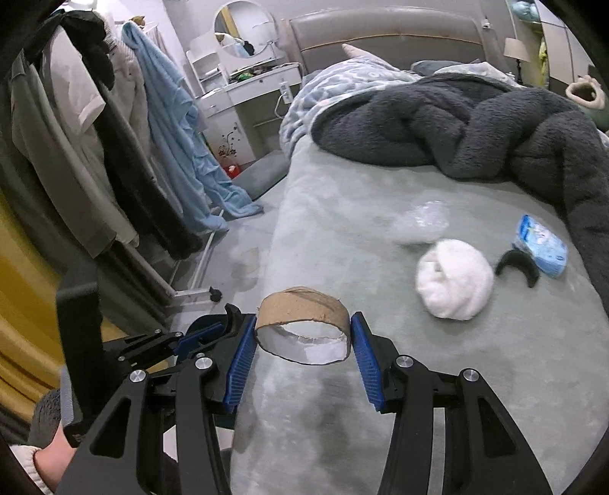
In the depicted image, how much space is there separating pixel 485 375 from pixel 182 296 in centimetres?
97.9

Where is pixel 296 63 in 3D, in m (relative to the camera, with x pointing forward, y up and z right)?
(1.116, 1.235, -0.050)

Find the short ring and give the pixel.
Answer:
(303,329)

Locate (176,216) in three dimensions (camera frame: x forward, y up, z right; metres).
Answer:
(0.562, 0.108, -0.349)

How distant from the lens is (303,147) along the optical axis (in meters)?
0.55

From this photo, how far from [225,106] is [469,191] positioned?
5.112ft

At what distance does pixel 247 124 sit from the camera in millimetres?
1483

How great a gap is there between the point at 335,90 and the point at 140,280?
3.187 ft

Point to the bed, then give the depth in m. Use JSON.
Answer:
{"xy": [343, 213], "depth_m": 0.299}

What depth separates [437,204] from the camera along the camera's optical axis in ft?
0.57

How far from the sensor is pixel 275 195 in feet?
4.28

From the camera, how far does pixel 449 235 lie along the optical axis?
22.2 centimetres

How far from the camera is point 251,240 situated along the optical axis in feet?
3.54

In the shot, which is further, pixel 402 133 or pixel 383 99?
pixel 402 133

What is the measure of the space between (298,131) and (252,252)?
1.840 feet

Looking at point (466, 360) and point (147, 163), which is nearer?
point (466, 360)

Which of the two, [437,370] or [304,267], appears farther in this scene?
[304,267]

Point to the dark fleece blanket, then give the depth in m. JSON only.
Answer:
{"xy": [476, 126], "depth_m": 0.229}

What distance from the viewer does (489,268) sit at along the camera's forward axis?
0.491 feet

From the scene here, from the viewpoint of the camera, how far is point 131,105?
59.7cm
